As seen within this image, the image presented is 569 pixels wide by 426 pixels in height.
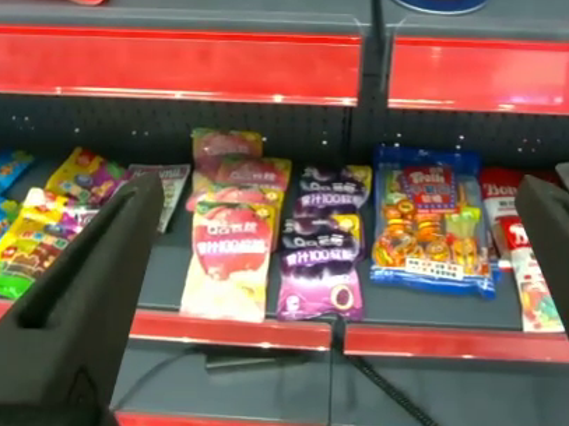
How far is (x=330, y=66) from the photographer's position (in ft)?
0.875

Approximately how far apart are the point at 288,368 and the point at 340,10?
0.789 metres

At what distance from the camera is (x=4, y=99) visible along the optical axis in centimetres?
71.7

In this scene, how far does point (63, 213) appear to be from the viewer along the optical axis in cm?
68.2

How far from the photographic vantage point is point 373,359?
934 mm

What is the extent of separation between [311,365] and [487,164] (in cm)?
51.6

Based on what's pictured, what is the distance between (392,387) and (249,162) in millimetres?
528

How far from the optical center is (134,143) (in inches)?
29.96

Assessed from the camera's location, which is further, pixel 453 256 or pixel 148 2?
pixel 453 256

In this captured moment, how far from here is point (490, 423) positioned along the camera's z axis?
865mm

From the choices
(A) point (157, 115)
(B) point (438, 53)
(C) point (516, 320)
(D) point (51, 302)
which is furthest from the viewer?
(A) point (157, 115)

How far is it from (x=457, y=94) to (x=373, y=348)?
0.411m

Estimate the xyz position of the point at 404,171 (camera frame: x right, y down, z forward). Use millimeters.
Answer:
(177, -61, 676)

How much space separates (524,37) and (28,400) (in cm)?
28.0

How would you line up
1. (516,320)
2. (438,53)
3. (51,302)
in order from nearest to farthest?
(51,302) → (438,53) → (516,320)

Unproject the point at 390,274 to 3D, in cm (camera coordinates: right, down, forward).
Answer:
(13.6, 8.0, 58.9)

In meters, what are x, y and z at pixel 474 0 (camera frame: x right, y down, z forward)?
(0.109, -0.122, 0.259)

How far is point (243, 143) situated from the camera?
0.730 meters

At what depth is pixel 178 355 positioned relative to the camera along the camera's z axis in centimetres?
94.9

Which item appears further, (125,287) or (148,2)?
(148,2)

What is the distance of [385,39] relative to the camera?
0.261 meters

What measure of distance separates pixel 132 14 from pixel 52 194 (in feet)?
1.621
